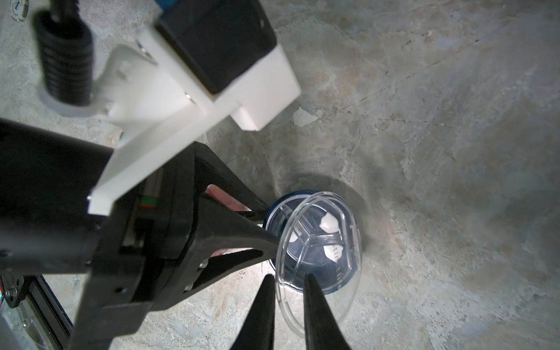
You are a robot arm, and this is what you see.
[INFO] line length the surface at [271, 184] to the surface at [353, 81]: 102 millimetres
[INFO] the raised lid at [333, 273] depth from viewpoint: 154 millimetres
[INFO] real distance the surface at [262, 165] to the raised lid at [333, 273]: 101 millimetres
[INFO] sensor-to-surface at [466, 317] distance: 136 millimetres
